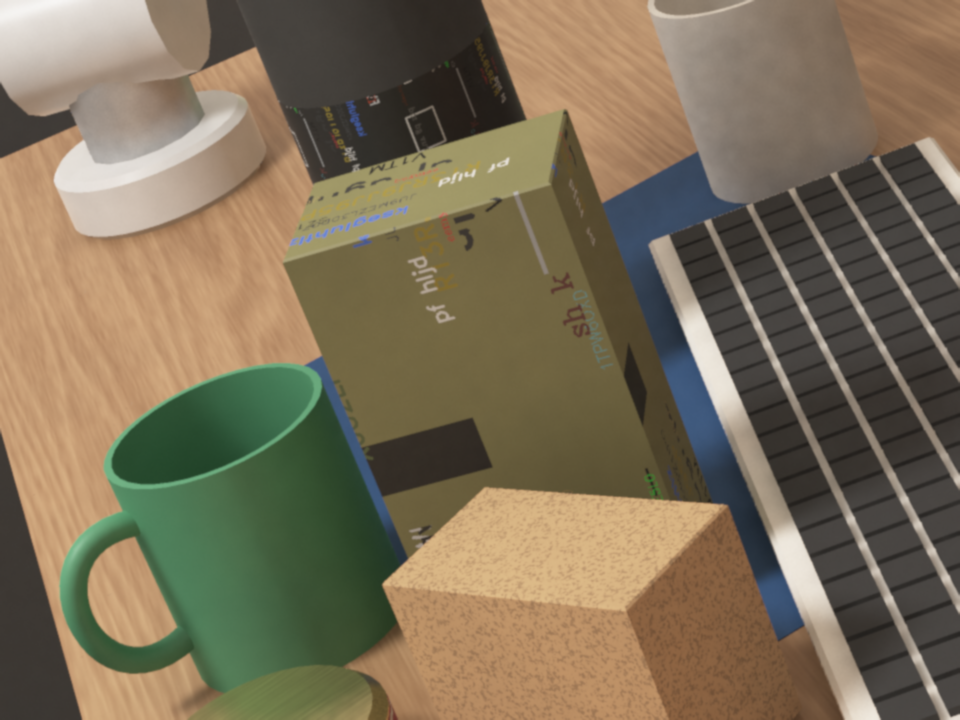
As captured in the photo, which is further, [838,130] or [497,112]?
[838,130]

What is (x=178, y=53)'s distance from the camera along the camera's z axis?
4.838ft

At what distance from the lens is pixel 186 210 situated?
149.1 centimetres

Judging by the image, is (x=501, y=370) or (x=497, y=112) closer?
(x=501, y=370)

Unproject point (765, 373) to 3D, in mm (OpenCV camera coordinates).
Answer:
(107, 5, 1056)

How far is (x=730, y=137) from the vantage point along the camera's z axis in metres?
1.233

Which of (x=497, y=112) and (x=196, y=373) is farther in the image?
(x=196, y=373)

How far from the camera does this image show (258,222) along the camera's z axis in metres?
1.452

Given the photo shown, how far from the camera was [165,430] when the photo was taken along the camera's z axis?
3.426ft

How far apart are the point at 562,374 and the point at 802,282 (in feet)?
0.730

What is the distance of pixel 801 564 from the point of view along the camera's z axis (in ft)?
3.052

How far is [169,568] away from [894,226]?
1.091 feet

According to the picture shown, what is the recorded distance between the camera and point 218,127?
149.9cm

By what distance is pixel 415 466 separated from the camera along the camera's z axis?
37.19 inches

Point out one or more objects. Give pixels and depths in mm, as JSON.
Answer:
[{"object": "box", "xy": [590, 613], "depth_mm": 827}]

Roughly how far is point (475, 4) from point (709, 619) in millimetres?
325

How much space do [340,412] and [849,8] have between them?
38.5cm

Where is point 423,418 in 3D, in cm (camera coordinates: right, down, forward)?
(-1.9, 1.9, 93.6)
